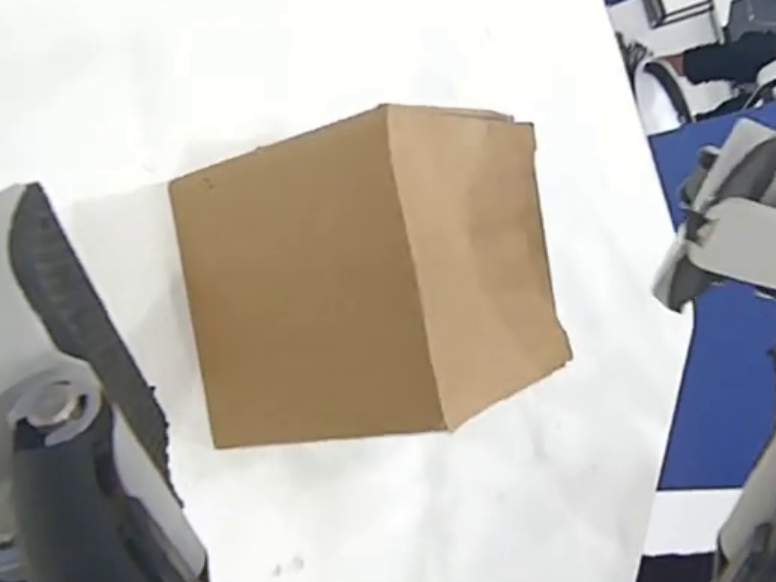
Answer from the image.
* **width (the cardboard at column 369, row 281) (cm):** 10.8
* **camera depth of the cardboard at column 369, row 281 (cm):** 18.2
